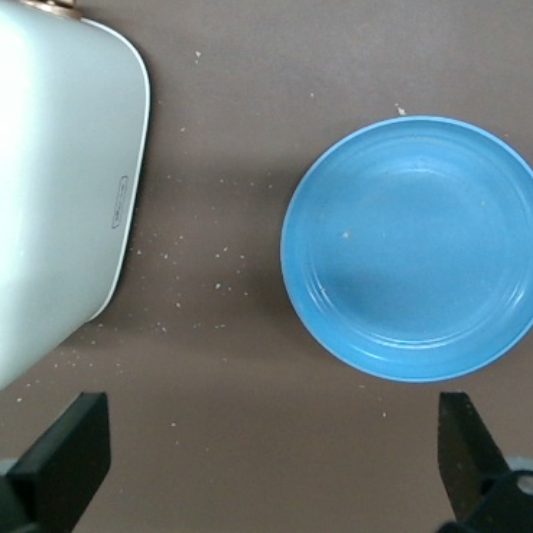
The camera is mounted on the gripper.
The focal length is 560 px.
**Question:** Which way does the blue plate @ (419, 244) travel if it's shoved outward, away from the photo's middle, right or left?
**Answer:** Right.

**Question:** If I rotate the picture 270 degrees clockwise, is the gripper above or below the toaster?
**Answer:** Above.

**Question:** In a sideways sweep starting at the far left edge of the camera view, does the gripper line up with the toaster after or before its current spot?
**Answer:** Before.

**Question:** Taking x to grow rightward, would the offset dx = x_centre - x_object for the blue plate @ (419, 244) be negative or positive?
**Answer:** Negative.

